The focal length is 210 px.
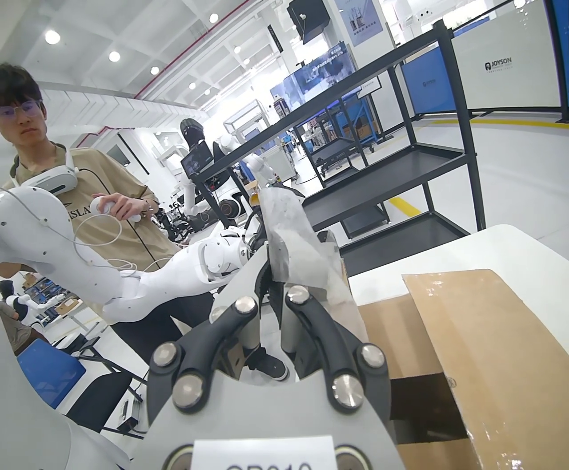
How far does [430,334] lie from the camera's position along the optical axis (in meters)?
0.224

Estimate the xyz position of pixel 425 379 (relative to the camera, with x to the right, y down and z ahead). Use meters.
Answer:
(0.154, 0.150, 0.218)

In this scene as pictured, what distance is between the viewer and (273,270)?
0.114 meters

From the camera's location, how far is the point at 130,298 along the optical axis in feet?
1.568

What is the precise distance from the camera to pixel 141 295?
1.586 ft

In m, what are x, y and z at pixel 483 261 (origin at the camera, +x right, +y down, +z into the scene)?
(0.455, 0.056, 0.453)

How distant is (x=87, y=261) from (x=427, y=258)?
0.777m

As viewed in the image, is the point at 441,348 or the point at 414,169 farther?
the point at 414,169

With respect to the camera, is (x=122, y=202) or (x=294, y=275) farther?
(x=122, y=202)

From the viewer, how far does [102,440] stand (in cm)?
37.8

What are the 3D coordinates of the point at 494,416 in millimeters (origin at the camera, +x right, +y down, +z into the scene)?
(169, 141, 149)

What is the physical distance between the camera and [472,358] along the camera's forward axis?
19.1 cm

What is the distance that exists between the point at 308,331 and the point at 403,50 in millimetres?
701

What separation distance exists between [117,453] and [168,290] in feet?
1.083

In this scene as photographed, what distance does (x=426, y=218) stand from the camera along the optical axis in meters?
0.967

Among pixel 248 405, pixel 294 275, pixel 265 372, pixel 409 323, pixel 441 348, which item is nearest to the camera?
pixel 248 405

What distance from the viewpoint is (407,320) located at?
27.4cm

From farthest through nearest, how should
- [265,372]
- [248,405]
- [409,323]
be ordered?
[265,372] → [409,323] → [248,405]

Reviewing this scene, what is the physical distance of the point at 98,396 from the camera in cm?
100.5

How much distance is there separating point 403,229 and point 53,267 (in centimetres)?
115.9

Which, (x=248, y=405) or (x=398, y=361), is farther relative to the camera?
(x=398, y=361)

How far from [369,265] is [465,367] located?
2.418 feet

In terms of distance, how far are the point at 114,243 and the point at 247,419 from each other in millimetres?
850
